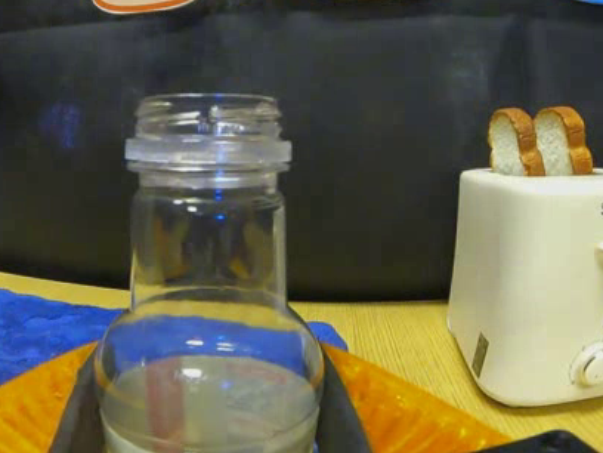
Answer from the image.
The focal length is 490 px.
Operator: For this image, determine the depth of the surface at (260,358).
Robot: ~10.4cm
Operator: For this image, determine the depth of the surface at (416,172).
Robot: ~44.0cm
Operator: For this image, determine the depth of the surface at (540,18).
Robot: ~38.2cm
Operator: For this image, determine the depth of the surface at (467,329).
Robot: ~33.9cm
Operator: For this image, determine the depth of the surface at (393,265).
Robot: ~47.8cm
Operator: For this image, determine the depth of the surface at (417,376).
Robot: ~33.7cm
